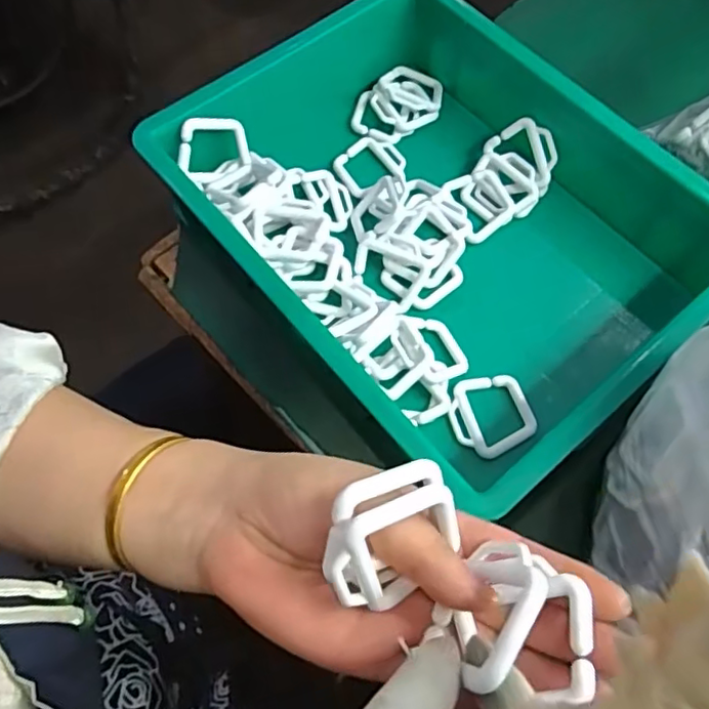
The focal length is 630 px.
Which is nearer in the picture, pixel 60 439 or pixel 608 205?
pixel 60 439

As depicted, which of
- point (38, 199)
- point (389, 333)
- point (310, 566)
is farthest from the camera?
point (38, 199)

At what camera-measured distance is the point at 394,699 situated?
0.682ft

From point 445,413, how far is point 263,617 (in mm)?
197

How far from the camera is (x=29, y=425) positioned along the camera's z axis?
0.943ft

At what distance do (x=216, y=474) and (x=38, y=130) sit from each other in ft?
5.385

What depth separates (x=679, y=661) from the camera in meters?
0.142

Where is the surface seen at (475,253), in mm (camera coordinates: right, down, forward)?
(91, -76, 466)

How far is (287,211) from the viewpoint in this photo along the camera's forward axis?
450 millimetres

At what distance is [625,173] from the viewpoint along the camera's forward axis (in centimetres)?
43.6

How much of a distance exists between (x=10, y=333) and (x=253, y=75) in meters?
0.250

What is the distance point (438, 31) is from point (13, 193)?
4.232ft

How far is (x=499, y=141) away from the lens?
1.578 feet

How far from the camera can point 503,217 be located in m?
0.465

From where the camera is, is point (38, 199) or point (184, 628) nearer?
point (184, 628)

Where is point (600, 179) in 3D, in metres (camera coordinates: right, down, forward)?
(0.184, -0.130, 0.457)

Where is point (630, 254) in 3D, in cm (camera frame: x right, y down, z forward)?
(20.9, -7.6, 46.6)

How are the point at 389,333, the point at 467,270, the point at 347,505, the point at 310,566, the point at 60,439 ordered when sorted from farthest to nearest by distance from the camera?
the point at 467,270 → the point at 389,333 → the point at 60,439 → the point at 310,566 → the point at 347,505

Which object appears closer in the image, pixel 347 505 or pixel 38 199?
pixel 347 505

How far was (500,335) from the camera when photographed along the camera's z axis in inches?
17.66

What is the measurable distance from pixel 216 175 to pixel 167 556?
0.942 feet

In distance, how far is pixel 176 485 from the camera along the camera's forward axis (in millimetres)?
272

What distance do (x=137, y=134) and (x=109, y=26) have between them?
51.94 inches
